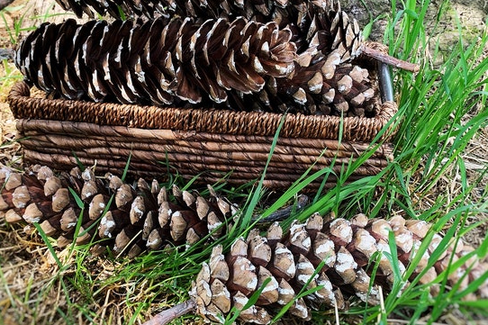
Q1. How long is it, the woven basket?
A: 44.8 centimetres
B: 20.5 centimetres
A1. B

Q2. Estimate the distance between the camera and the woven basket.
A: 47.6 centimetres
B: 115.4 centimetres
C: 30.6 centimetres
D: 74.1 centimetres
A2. A

